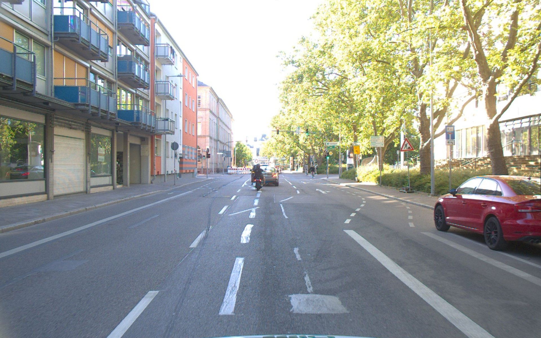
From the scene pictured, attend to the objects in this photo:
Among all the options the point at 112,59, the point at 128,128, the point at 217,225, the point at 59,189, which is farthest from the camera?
the point at 128,128

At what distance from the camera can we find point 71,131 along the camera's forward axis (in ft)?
68.3

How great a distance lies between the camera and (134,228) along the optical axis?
11.6 meters

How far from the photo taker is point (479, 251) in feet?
28.1

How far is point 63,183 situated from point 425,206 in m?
15.6

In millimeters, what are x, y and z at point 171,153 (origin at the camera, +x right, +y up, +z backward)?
(-9494, 1151, -41839)

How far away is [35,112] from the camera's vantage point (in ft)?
57.6

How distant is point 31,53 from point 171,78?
90.8 ft

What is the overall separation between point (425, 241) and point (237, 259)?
14.0 ft

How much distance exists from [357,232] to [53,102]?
1232 cm

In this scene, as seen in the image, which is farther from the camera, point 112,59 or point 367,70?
point 367,70

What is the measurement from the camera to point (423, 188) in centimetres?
2506

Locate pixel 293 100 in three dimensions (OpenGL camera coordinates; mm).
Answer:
(1742, 5860, -42723)

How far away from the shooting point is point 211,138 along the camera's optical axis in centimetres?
7721

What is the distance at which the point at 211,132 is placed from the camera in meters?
77.5

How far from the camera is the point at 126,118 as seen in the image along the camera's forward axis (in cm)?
2678

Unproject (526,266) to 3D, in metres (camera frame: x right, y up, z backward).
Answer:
(4.07, -1.54, -7.37)

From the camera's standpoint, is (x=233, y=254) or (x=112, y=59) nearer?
(x=233, y=254)

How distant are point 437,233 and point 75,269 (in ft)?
25.9

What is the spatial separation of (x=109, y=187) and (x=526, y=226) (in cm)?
2237

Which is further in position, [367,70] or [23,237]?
[367,70]

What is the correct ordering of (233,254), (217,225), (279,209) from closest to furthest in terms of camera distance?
(233,254) < (217,225) < (279,209)

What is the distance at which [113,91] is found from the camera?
2656cm
